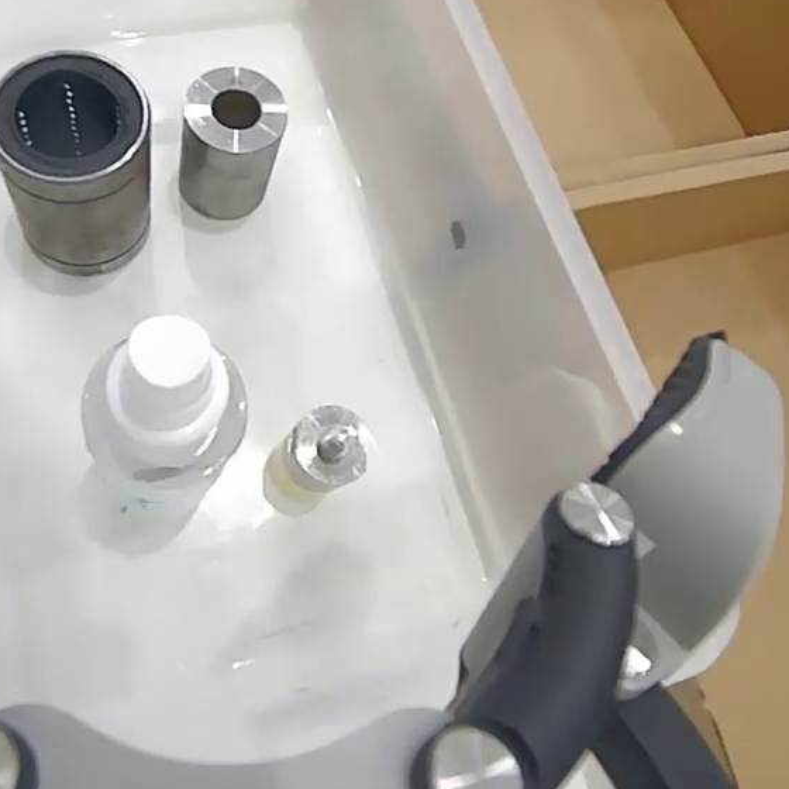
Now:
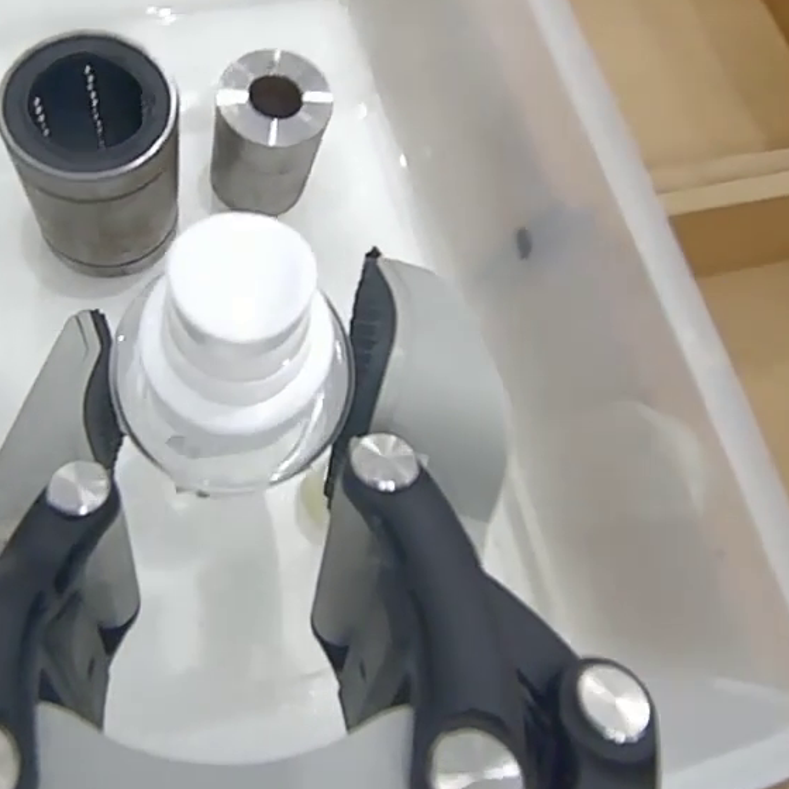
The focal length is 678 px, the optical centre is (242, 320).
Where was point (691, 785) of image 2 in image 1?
hidden
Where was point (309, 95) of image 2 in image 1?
[266, 106]
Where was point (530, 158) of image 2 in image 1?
[460, 159]
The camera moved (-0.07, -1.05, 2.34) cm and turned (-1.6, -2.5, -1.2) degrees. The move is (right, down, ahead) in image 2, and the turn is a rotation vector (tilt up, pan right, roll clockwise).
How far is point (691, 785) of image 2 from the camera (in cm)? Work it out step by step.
Match in image 1: hidden, so can't triangulate
Depth by eye ≈ 12.3 cm
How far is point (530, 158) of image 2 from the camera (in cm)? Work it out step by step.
Match in image 1: (460, 159)
Lens distortion: too large to triangulate
Depth by eye ≈ 19.2 cm
